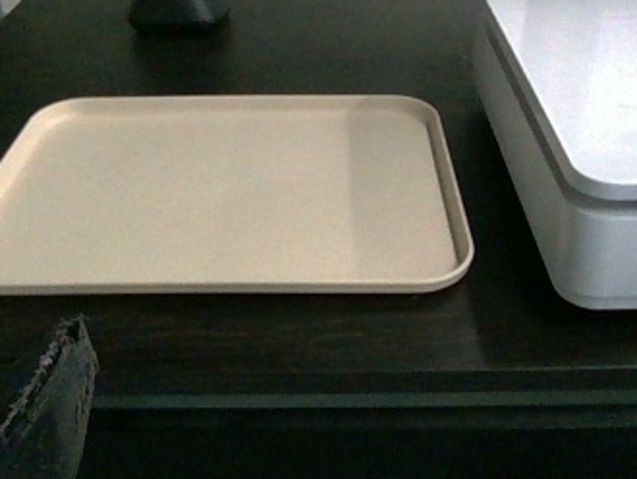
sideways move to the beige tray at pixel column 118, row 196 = Left: 0.15 meters.
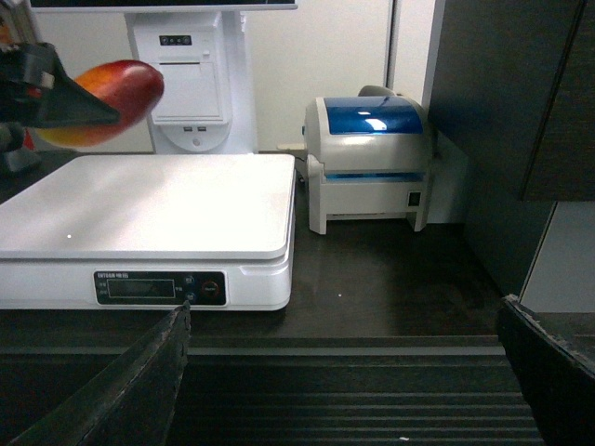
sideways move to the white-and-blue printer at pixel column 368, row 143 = Right: 0.07 meters.
